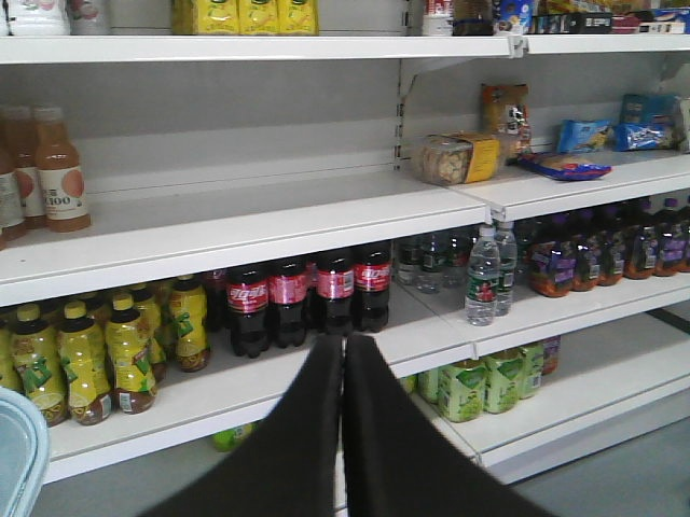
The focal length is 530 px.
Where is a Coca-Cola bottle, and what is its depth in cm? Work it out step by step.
Location: (372, 257)
Opposite edges: (355, 285), (388, 285)
Apparent size = 388 - 355 = 33 px
Real size ≈ 7.0 cm
Depth = focal length * real size / apparent size = 530 * 7.0 / 33 = 112.4 cm
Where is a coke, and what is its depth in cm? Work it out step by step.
Location: (288, 280)
Opposite edges: (270, 301), (304, 302)
Apparent size = sqrt((304 - 270)^2 + (302 - 301)^2) = 34 px
Real size ≈ 6.8 cm
Depth = focal length * real size / apparent size = 530 * 6.8 / 34 = 106.0 cm
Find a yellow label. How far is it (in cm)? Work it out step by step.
Location: (260, 26)
Opposite edges: (239, 17), (277, 17)
Apparent size = 277 - 239 = 38 px
Real size ≈ 5.7 cm
Depth = focal length * real size / apparent size = 530 * 5.7 / 38 = 79.5 cm
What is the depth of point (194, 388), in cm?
96.3
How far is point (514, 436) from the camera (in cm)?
121.0
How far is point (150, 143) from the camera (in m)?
1.041
